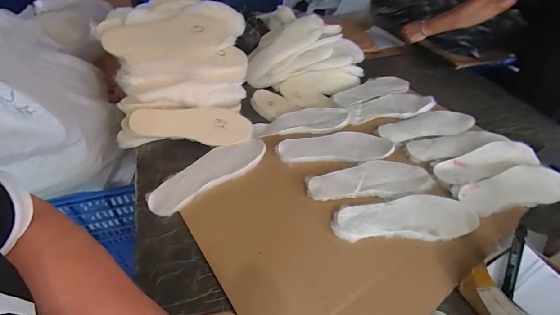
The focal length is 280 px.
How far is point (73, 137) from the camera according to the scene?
27.08 inches

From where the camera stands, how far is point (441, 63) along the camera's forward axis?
40.64 inches

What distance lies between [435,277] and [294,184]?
1.023 feet

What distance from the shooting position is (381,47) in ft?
3.85

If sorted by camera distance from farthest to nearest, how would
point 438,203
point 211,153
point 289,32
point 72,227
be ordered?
point 289,32, point 211,153, point 438,203, point 72,227

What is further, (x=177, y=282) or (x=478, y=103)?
(x=478, y=103)

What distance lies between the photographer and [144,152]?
26.91 inches

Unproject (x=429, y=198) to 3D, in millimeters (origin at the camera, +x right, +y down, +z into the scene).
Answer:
(316, 87, 595)

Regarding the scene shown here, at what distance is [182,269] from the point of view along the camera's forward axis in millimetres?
490

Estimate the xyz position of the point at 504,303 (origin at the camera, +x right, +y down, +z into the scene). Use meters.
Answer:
(0.331, 0.214, 0.415)

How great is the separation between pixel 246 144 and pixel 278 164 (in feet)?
0.31

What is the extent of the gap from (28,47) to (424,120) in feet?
3.48

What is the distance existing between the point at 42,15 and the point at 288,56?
2.951 ft

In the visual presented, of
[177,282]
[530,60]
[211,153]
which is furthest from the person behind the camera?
[530,60]

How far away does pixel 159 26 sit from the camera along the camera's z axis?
0.67 meters

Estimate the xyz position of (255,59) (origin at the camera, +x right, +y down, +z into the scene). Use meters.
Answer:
(-0.078, -0.310, 0.894)

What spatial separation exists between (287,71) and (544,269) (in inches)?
29.10

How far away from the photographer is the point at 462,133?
749 mm

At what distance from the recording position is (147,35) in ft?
2.18

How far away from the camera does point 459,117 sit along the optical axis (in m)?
0.78

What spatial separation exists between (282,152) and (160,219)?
11.97 inches

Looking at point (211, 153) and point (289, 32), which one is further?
point (289, 32)
